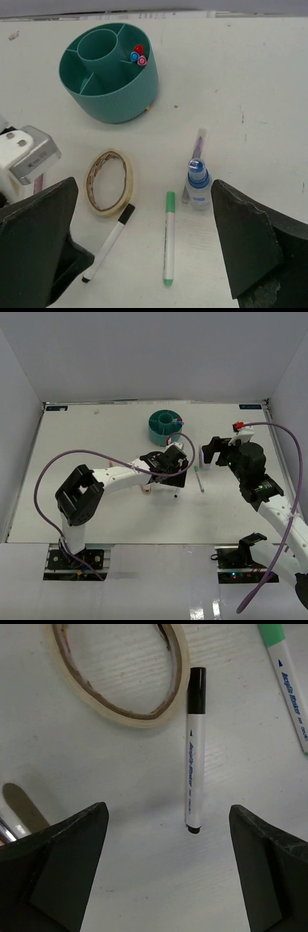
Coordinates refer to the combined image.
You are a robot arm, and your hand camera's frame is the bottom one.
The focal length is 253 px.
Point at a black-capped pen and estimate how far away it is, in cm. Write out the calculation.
Pixel: (194, 752)
Endpoints: (192, 833), (197, 667)
Size in pixels = sqrt((197 - 192)^2 + (833 - 667)^2) = 166 px
Actual size ≈ 12.4 cm
Depth = focal length * actual size / size in pixels = 253 * 12.4 / 166 = 18.9 cm
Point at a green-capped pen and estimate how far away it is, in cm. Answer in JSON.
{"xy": [292, 688], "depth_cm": 18.1}
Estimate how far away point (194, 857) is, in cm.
22.0
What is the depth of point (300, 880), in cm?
6.3
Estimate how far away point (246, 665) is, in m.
0.179
